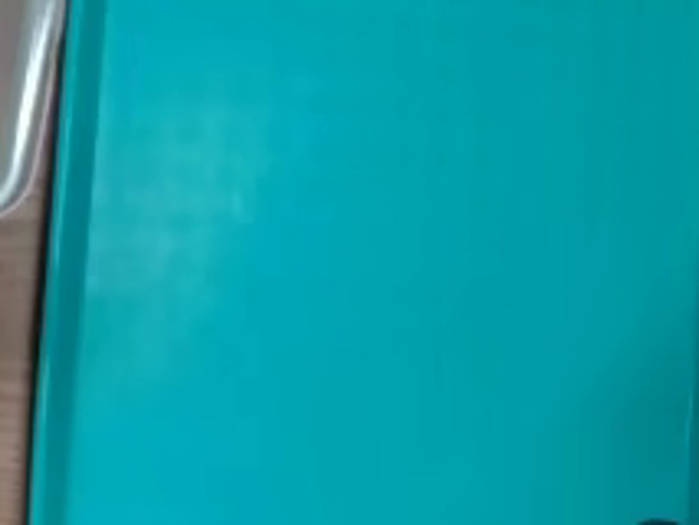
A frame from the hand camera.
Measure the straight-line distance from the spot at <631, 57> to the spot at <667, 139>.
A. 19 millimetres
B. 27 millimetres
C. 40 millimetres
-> C. 40 millimetres
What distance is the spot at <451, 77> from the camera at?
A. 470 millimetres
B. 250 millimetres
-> A. 470 millimetres
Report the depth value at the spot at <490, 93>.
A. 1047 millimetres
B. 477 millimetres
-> B. 477 millimetres
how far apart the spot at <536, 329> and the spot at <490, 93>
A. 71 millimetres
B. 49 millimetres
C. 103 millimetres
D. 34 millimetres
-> C. 103 millimetres
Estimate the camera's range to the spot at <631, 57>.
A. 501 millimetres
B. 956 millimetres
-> A. 501 millimetres
